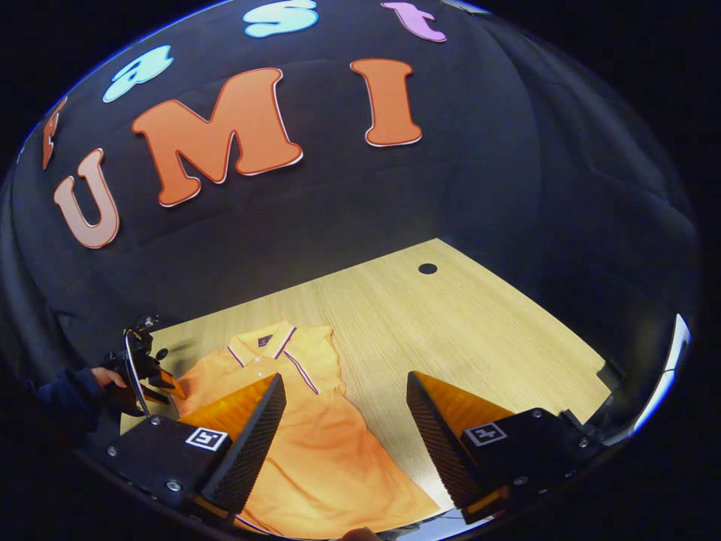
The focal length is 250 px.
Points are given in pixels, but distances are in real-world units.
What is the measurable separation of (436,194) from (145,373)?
0.856 meters

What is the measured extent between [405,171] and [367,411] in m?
0.605

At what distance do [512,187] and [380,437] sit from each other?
90.2 cm

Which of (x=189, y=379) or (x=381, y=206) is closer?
(x=189, y=379)

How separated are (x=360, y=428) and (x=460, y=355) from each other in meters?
0.222

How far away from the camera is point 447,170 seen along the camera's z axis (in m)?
0.606

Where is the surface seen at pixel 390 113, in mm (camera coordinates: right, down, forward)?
(82, -418, 454)

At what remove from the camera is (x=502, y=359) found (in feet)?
1.141

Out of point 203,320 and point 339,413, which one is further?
point 203,320

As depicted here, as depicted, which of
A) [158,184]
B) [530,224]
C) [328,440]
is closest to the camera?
[328,440]

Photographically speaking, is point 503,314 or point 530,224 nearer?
point 503,314

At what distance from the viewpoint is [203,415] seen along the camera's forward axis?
7.6cm

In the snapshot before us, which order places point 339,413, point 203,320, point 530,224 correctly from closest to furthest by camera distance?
point 339,413 → point 203,320 → point 530,224

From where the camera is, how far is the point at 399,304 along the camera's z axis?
21.35 inches

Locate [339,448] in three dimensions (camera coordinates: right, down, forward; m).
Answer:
(-0.022, 0.289, 0.257)

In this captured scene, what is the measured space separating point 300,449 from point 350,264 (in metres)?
0.561

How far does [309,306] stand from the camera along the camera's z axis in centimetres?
59.4

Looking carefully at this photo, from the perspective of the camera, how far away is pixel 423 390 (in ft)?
0.383

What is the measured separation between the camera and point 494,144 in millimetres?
570

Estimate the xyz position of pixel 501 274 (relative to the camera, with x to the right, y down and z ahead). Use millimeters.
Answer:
(568, 14, 855)

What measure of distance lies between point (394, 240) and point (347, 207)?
19.9 centimetres

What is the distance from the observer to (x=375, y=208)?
0.620m

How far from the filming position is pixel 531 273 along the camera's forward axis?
83.2cm
